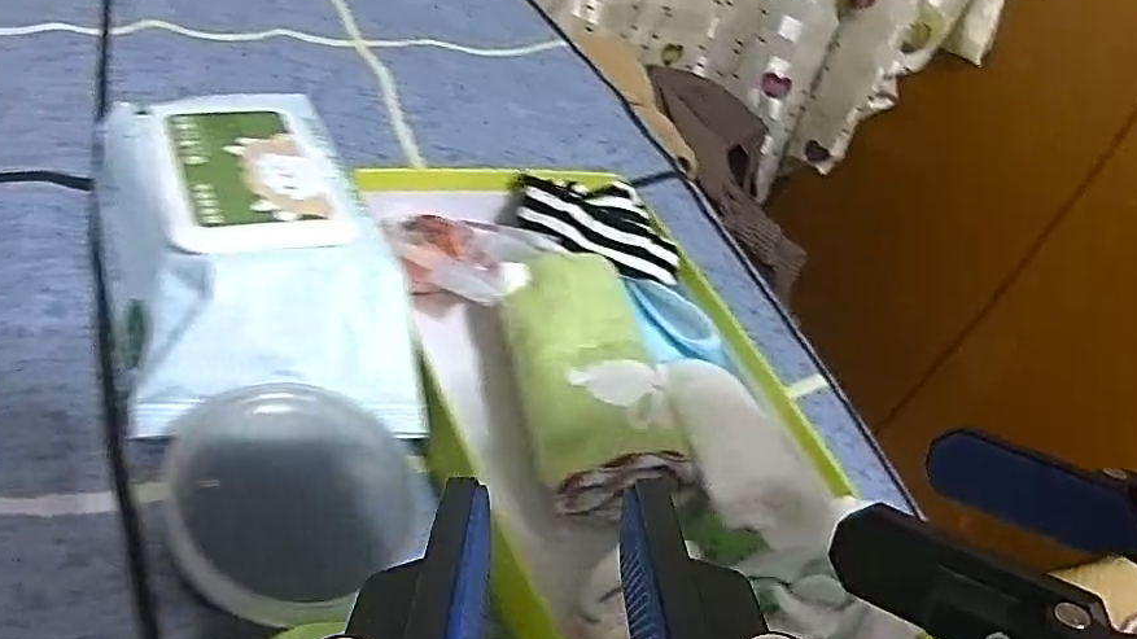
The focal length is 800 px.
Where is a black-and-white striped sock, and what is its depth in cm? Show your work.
Pixel: (606, 223)
Edge pixels: (520, 181), (676, 251)
Size in the image = sqrt((676 - 520)**2 + (251 - 181)**2) = 171 px
Real size ~ 8.1 cm
Distance from the camera = focal length * real size / size in the image = 800 * 8.1 / 171 = 37.9 cm
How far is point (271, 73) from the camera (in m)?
0.433
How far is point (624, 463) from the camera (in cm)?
26.5
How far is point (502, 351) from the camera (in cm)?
33.3
